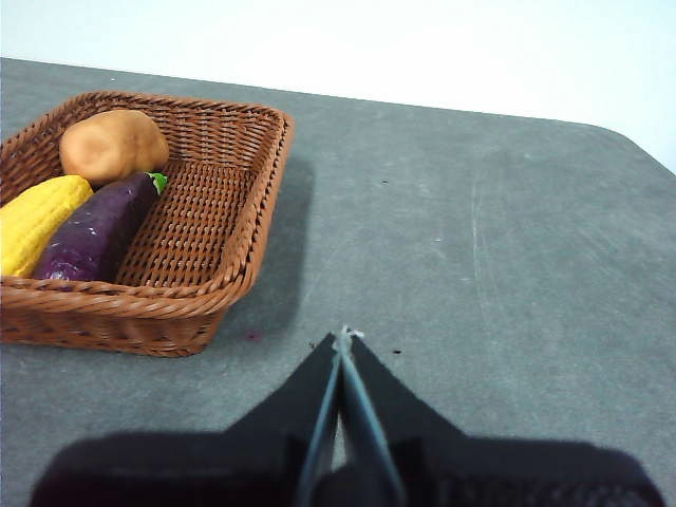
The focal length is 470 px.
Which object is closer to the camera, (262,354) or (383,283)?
(262,354)

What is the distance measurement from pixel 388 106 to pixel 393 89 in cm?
2.7

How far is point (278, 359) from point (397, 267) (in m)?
0.13

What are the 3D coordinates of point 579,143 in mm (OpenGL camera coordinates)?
(325, 152, -668)

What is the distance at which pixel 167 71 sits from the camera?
713 millimetres

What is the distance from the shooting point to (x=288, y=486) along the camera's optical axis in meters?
0.06

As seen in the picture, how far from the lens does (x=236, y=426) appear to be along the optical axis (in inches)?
3.22

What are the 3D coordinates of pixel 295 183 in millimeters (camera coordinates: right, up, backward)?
(-51, 69, -474)

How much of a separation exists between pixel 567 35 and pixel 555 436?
1.977 ft

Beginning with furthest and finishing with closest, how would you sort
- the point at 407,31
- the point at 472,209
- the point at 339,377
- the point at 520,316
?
the point at 407,31 → the point at 472,209 → the point at 520,316 → the point at 339,377

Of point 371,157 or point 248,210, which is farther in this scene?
point 371,157

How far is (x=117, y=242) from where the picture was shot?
294 millimetres

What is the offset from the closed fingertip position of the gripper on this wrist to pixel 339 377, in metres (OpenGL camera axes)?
(-0.001, -0.003, 0.025)

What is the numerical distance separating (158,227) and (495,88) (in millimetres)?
555

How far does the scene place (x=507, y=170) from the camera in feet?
1.84

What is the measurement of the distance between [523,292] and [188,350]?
0.25m

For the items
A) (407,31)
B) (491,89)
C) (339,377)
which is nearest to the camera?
(339,377)

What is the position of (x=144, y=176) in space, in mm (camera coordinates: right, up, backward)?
(-150, 56, -355)

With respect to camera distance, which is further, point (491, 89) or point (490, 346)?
point (491, 89)

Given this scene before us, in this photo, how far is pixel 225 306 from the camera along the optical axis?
23.0 cm

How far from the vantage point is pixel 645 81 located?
0.70 metres

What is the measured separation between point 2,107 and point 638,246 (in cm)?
69.3

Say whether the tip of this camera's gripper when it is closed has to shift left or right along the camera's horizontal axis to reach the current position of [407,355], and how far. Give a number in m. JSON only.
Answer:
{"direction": "right", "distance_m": 0.038}

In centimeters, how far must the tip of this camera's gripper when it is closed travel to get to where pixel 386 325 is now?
18.6

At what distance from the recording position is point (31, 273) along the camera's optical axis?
0.855 feet

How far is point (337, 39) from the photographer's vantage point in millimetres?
680

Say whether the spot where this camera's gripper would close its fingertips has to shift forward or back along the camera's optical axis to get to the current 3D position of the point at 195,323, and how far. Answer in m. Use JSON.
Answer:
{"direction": "forward", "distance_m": 0.111}
